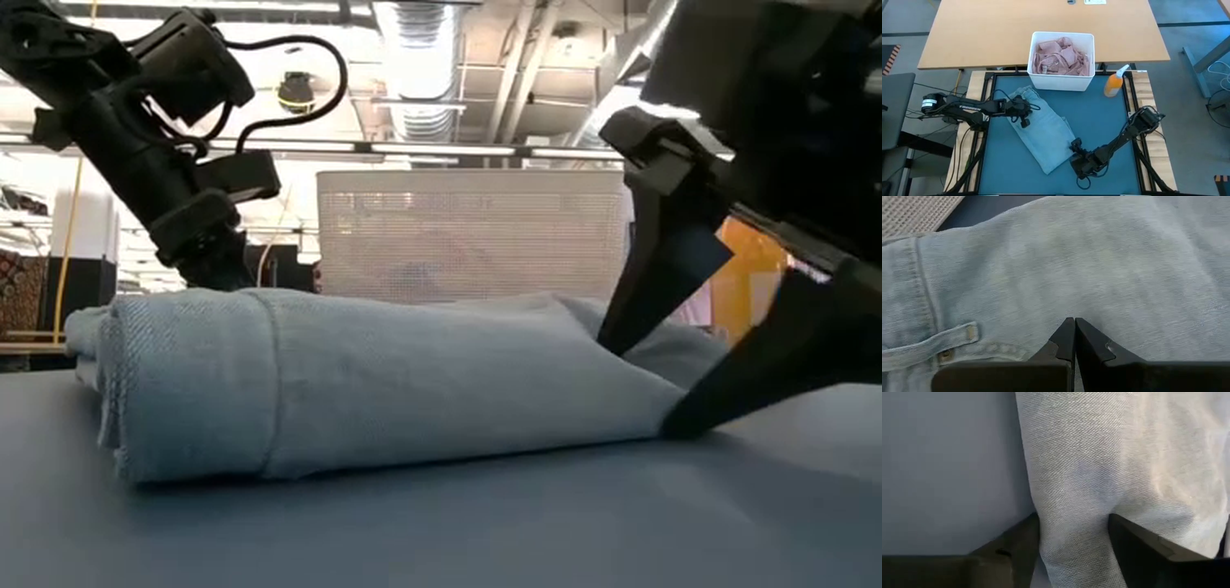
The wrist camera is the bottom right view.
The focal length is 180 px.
(1) is the jeans @ (1110,474) more right than the gripper fingers
Solution: Yes.
(2) How far from the camera would you say the jeans @ (1110,474) is? Use inches. No need to be exact.
Solution: About 4in.
